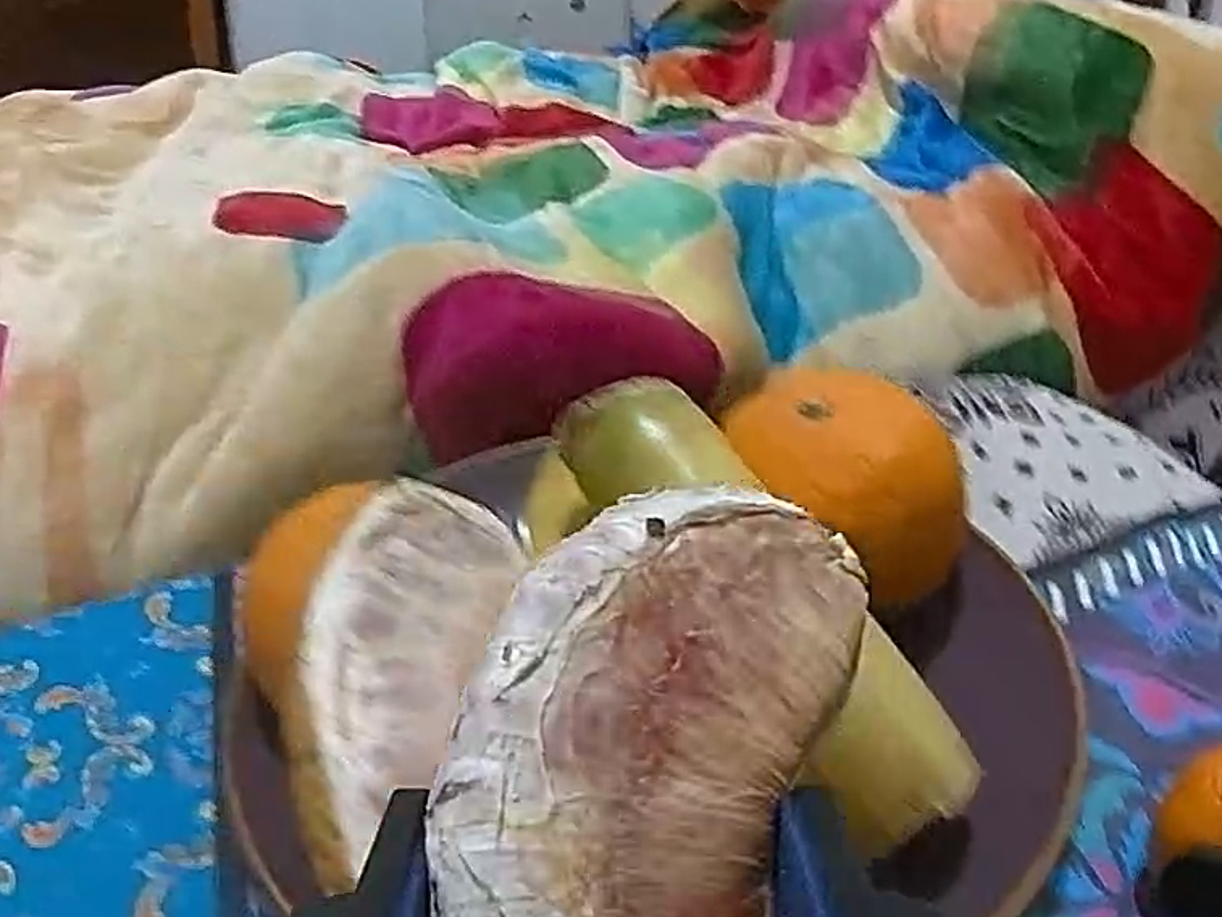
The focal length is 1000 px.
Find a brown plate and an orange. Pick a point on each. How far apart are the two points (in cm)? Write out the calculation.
Brown plate: pixel (985, 641), depth ≈ 23.2 cm
Orange: pixel (841, 446), depth ≈ 21.9 cm
Difference across the image ≈ 6.1 cm
Depth difference = 23.2 − 21.9 = 1.3 cm
Distance = √(difference across the image² + depth difference²) = √(6.1² + 1.3²) = 6.2 cm
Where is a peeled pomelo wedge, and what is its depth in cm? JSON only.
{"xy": [662, 670], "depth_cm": 11.3}
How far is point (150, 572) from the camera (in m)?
0.410
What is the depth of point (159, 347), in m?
0.451
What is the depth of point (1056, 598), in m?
0.264
